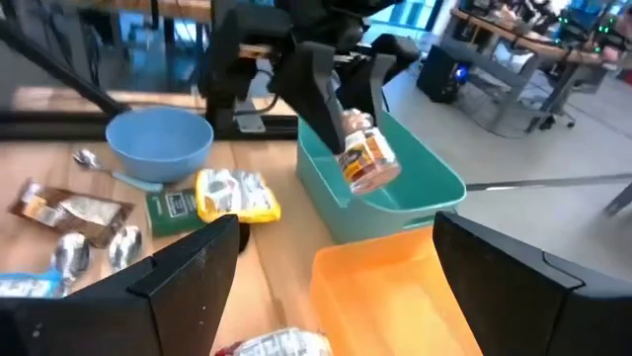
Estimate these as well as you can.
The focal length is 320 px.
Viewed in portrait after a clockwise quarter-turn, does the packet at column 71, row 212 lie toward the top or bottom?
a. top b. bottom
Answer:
a
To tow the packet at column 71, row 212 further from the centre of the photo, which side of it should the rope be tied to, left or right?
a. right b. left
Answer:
b
